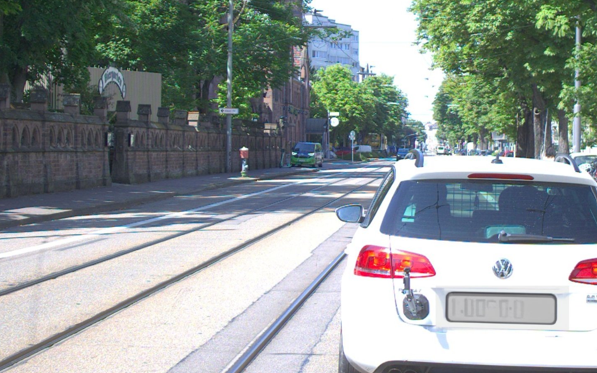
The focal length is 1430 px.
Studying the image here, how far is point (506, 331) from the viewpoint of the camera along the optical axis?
709cm

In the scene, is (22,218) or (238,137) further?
(238,137)

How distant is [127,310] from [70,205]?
21800 millimetres

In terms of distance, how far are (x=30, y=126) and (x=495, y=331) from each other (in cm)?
3161

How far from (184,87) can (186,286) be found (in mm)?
57182

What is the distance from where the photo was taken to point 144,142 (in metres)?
50.9

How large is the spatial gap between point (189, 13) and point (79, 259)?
156 feet

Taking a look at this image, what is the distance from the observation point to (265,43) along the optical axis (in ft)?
253

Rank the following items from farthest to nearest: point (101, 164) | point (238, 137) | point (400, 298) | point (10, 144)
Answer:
point (238, 137) > point (101, 164) > point (10, 144) > point (400, 298)

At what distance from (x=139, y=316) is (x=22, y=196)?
2407 centimetres

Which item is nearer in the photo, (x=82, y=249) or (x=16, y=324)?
(x=16, y=324)

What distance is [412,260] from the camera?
23.4 feet

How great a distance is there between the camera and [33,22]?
47.8 meters

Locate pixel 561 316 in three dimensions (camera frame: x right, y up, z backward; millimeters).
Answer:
(1308, -643, -7084)

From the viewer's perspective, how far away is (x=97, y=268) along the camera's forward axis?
57.7ft

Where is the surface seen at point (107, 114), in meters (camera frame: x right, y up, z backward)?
(-6.27, 2.36, -47.06)

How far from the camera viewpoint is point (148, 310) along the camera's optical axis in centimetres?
1297

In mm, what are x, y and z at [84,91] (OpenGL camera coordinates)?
(-7045, 3098, -47061)

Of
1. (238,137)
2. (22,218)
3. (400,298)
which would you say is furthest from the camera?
(238,137)

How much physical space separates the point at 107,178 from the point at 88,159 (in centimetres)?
229

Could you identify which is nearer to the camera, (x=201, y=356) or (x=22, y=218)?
(x=201, y=356)

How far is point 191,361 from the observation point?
10.0 m

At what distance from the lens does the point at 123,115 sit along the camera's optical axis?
165ft
